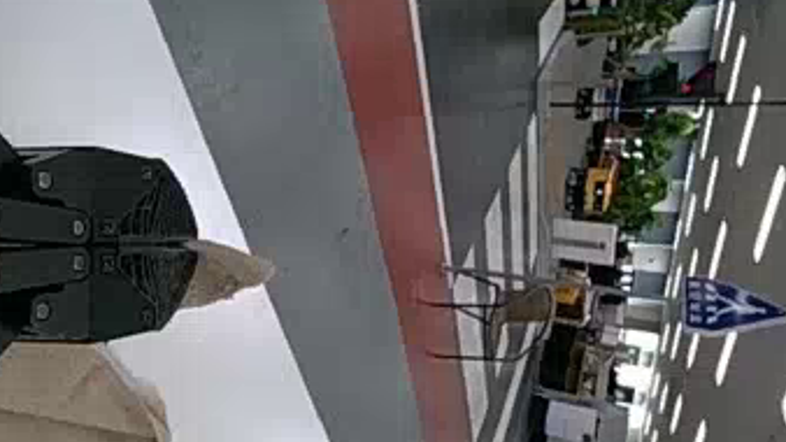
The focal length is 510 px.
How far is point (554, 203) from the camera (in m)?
8.211
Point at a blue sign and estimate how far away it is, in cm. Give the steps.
Location: (726, 310)
Edges: (684, 305), (777, 305)
Apparent size = 777 - 684 = 93 px
Actual size: about 53.7 cm
Distance from the camera = focal length * actual size / apparent size = 510 * 53.7 / 93 = 294.5 cm
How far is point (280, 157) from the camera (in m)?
1.904
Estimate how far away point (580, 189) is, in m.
9.064
